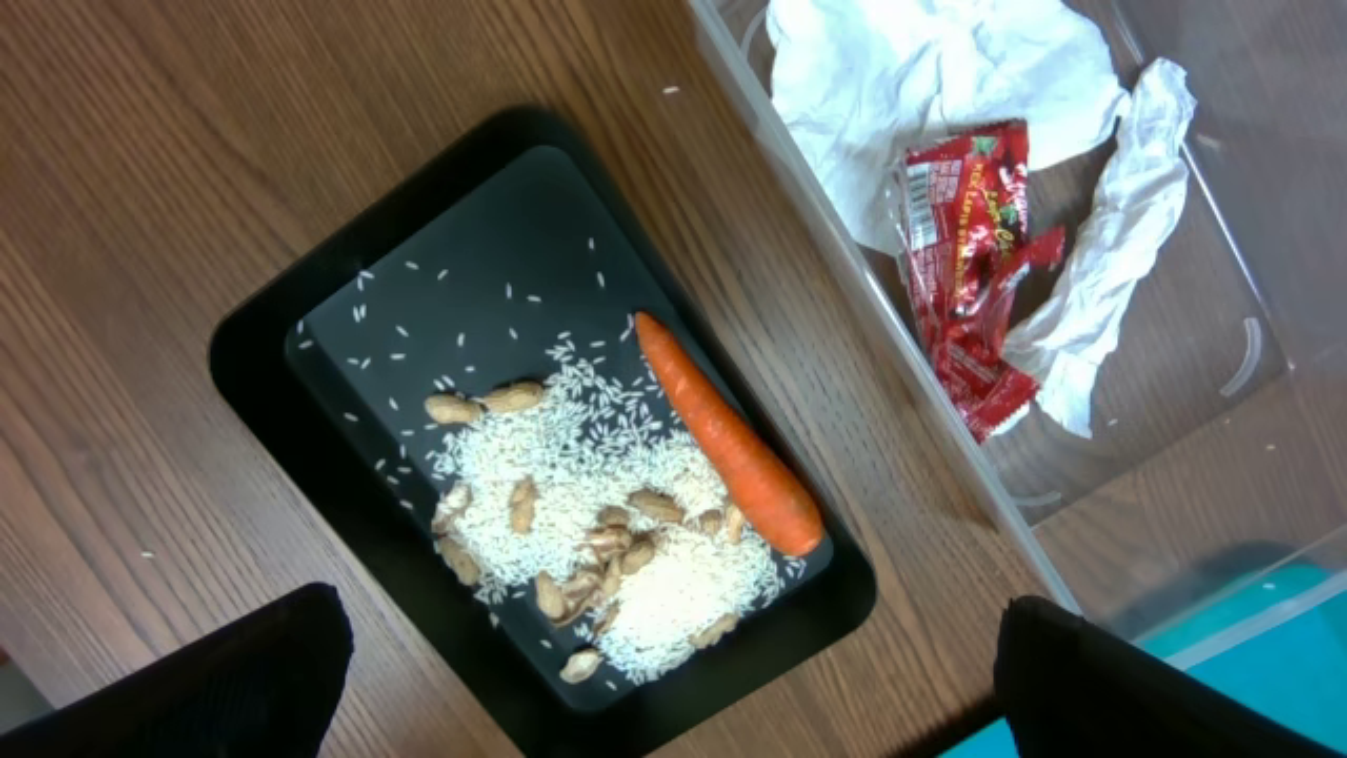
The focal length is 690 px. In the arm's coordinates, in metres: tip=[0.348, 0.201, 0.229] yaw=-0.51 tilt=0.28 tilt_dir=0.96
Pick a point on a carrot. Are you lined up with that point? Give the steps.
Carrot: pixel (769, 493)
Where the gripper would land: (660, 368)
Offset right in the image ≈ 0.050 m
Offset up in the image ≈ -0.056 m
Image right, in the arm's axes = (cos(yaw), sin(yaw)) = (cos(-0.51), sin(-0.51)) = (0.873, -0.488)
Image up, in the arm's axes = (-sin(yaw), cos(yaw)) = (0.488, 0.873)
Move = offset right × image right + offset up × image up = 0.050 × (0.873, -0.488) + (-0.056) × (0.488, 0.873) = (0.016, -0.073) m
Target = tip + move = (0.348, 0.201) + (0.016, -0.073) = (0.364, 0.128) m
Length of the move = √(0.016² + (-0.073)²) = 0.075 m
Lined up (within 0.02 m)? 0.075 ≥ 0.02, so no
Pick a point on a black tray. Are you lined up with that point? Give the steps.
Black tray: pixel (493, 220)
Where the gripper would land: (660, 368)
Offset right in the image ≈ -0.077 m
Offset up in the image ≈ 0.066 m
Image right, in the arm's axes = (cos(yaw), sin(yaw)) = (cos(-0.51), sin(-0.51)) = (0.873, -0.488)
Image up, in the arm's axes = (-sin(yaw), cos(yaw)) = (0.488, 0.873)
Move = offset right × image right + offset up × image up = -0.077 × (0.873, -0.488) + 0.066 × (0.488, 0.873) = (-0.035, 0.095) m
Target = tip + move = (0.348, 0.201) + (-0.035, 0.095) = (0.313, 0.296) m
Length of the move = √((-0.035)² + 0.095²) = 0.101 m
Lined up (within 0.02 m)? 0.101 ≥ 0.02, so no
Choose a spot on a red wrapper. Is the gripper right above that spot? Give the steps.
Red wrapper: pixel (975, 253)
Where the gripper would land: (660, 368)
Offset right in the image ≈ 0.135 m
Offset up in the image ≈ 0.054 m
Image right, in the arm's axes = (cos(yaw), sin(yaw)) = (cos(-0.51), sin(-0.51)) = (0.873, -0.488)
Image up, in the arm's axes = (-sin(yaw), cos(yaw)) = (0.488, 0.873)
Move = offset right × image right + offset up × image up = 0.135 × (0.873, -0.488) + 0.054 × (0.488, 0.873) = (0.144, -0.019) m
Target = tip + move = (0.348, 0.201) + (0.144, -0.019) = (0.492, 0.182) m
Length of the move = √(0.144² + (-0.019)²) = 0.145 m
Lined up (within 0.02 m)? 0.145 ≥ 0.02, so no
